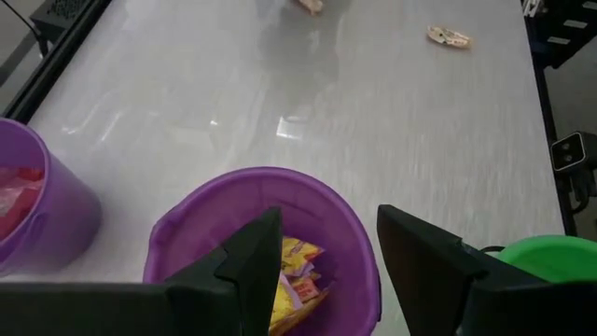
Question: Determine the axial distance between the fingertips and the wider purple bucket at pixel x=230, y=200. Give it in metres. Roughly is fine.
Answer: Around 0.14m forward.

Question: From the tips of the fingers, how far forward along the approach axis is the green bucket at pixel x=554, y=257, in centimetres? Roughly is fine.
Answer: Approximately 11cm.

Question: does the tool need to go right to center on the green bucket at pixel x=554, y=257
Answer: Yes.

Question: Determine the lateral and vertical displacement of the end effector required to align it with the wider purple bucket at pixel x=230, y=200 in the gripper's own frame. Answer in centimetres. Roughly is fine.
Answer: It's 7cm left and 6cm down in the gripper's frame.

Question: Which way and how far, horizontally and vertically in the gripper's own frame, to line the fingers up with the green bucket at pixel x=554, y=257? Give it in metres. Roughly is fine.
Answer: The in-plane displacement from the gripper axis to the green bucket at pixel x=554, y=257 amounts to 0.20m right and 0.09m down.

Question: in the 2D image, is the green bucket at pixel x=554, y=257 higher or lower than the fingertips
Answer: The green bucket at pixel x=554, y=257 is lower in the 2D image.

